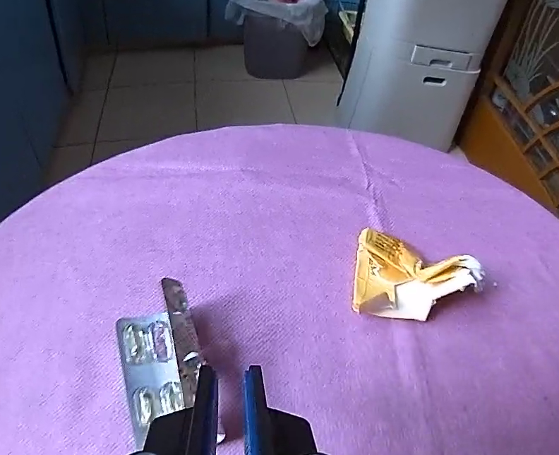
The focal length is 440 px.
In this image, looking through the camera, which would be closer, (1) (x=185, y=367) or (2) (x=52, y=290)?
(1) (x=185, y=367)

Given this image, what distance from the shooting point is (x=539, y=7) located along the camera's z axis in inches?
32.97

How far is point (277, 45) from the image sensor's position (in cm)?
129.1

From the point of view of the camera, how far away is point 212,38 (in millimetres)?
1461

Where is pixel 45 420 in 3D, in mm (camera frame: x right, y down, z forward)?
(-108, 89, 167)

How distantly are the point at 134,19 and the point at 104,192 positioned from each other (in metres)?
1.35

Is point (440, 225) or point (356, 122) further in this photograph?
point (356, 122)

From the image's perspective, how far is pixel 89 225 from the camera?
0.788ft

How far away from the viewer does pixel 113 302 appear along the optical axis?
8.30 inches

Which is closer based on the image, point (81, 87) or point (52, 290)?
point (52, 290)

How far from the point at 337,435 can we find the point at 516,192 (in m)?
0.23

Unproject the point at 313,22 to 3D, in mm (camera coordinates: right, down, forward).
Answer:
(120, -644, 1257)

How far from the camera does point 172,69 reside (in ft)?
4.56

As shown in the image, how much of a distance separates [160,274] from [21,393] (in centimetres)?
9.7

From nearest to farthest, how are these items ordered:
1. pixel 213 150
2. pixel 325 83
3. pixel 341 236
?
pixel 341 236
pixel 213 150
pixel 325 83

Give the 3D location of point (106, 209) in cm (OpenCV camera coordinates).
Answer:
(-10.4, -1.2, 24.9)

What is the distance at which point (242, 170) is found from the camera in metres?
0.28

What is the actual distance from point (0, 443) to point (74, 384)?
0.05 meters

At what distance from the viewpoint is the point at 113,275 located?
0.22 meters

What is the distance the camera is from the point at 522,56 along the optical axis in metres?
0.95

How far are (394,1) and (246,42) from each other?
59.1 centimetres

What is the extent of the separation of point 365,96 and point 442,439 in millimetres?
1026

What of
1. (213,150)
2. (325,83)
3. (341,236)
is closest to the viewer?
(341,236)
